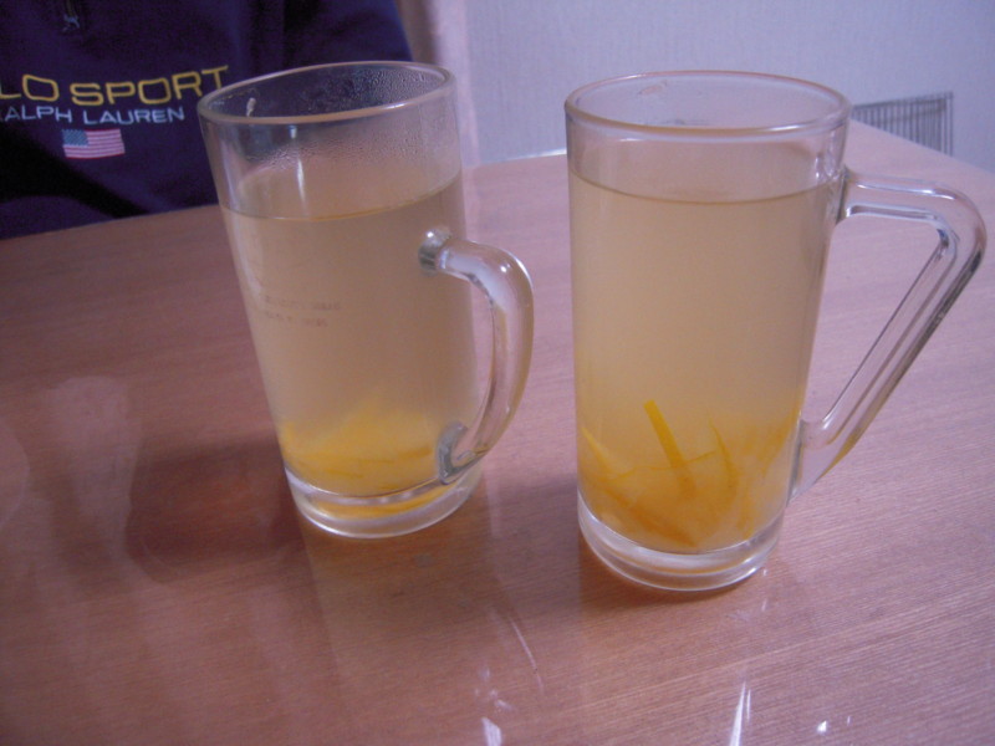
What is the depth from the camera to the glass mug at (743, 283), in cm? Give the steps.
Edges: (730, 70), (730, 585)
Actual size across the view ≈ 15.8 cm
Apparent size = 585 - 70 = 515 px
Focal length ≈ 800 px
Depth = focal length · actual size / apparent size = 800 · 15.8 / 515 = 24.5 cm
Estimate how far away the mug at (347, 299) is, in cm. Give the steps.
Edges: (323, 65), (437, 523)
Actual size across the view ≈ 16.3 cm
Apparent size = √((437 - 323)² + (523 - 65)²) = 472 px
Depth = focal length · actual size / apparent size = 800 · 16.3 / 472 = 27.6 cm
